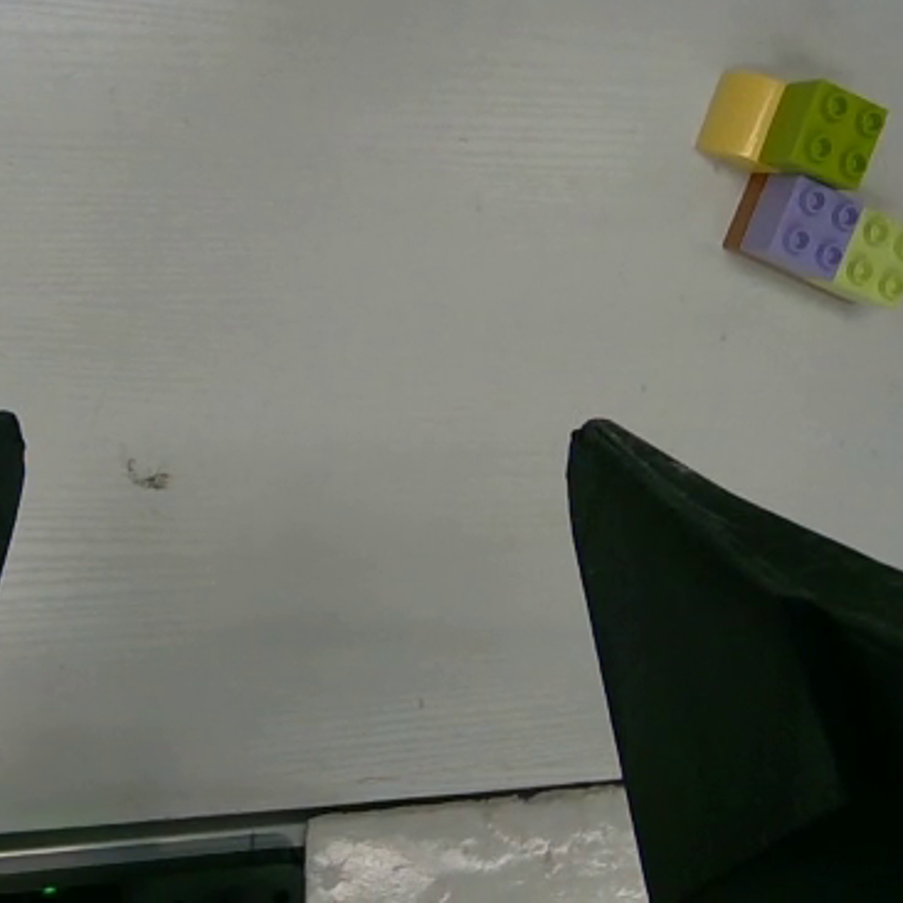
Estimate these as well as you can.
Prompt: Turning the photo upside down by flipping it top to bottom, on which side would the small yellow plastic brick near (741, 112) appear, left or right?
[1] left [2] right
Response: [2] right

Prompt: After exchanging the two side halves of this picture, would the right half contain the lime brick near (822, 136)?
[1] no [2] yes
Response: [1] no

